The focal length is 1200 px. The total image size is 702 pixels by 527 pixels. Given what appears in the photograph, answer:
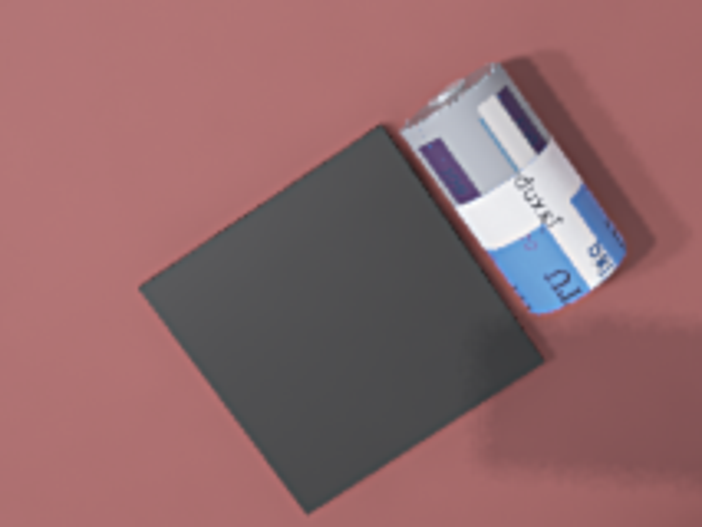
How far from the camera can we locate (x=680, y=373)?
0.282 meters

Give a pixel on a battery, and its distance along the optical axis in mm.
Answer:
(515,189), 247 mm

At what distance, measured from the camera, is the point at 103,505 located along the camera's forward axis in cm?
29.8

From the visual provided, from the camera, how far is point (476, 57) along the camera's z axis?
0.265m

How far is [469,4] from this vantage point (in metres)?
0.262

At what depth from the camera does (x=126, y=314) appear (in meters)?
0.285

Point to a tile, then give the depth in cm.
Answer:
(344, 321), 27.9 cm

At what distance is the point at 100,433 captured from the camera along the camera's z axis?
293 millimetres
